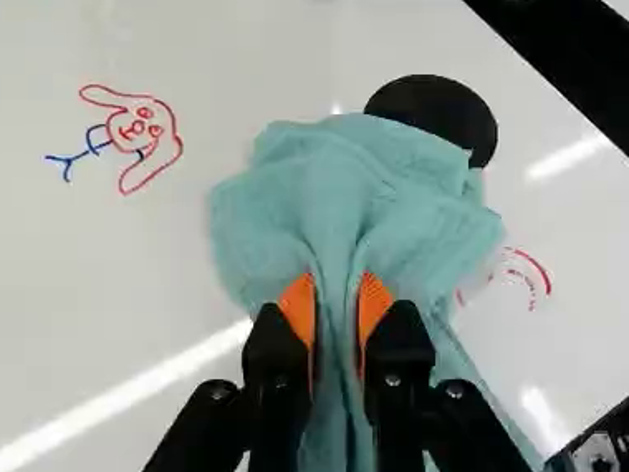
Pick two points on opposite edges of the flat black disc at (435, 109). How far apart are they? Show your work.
Physical size ≈ 8.6 cm
Opposite edges: (385, 84), (497, 142)
Size in the image = sqrt((497 - 385)^2 + (142 - 84)^2) = 126 px
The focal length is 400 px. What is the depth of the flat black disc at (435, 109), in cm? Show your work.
Depth = focal length * physical size / size in the image = 400 * 8.6 / 126 = 27.3 cm
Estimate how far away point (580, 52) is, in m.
0.323
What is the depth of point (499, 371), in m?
0.202
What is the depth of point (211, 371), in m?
0.203
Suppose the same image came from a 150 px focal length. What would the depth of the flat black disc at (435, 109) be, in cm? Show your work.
Depth = focal length * physical size / size in the image = 150 * 8.6 / 126 = 10.2 cm
